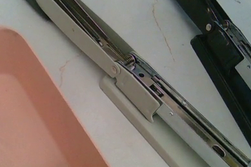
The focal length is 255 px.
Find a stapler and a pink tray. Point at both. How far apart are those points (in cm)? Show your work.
Stapler: at (142, 87), depth ≈ 17.2 cm
Pink tray: at (39, 81), depth ≈ 15.9 cm
Difference across the image ≈ 6.7 cm
Depth difference = 17.2 - 15.9 = 1.3 cm
Distance = sqrt(difference across the image^2 + depth difference^2) = sqrt(6.7^2 + 1.3^2) = 6.8 cm
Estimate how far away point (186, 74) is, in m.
0.22
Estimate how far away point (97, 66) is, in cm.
20.9
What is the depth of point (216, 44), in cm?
22.1
